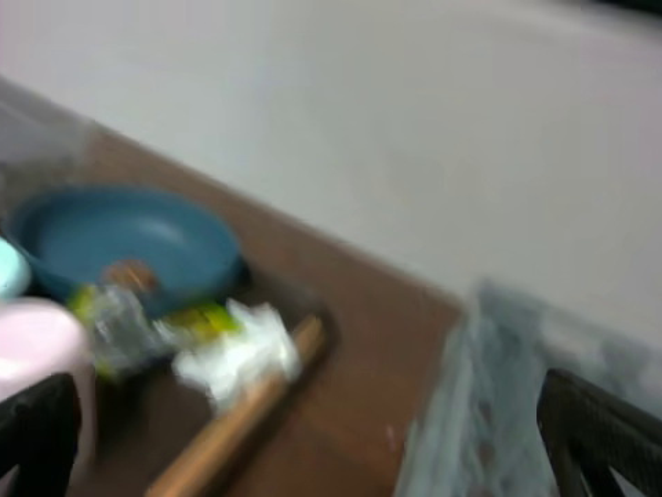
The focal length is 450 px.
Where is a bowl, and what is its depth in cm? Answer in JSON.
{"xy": [82, 228], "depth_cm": 45.6}
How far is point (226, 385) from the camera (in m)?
0.32
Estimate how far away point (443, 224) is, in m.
0.59
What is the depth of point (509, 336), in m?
0.44
